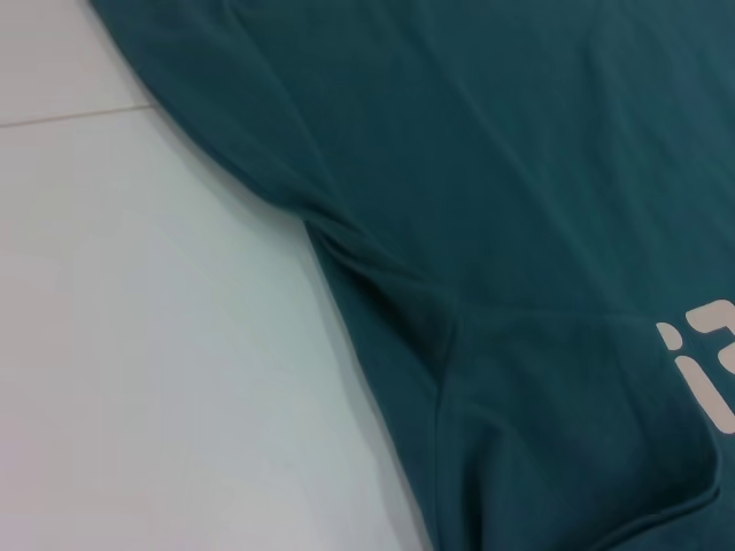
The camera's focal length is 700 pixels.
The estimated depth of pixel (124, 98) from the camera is 12.6in.
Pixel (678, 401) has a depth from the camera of 10.6in.
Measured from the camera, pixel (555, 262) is 11.9in away.
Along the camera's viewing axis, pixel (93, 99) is 12.4in out.
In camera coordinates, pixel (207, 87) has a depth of 12.9in.
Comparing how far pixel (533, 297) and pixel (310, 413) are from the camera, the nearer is pixel (310, 413).
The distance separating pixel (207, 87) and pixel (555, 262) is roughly 7.0in.
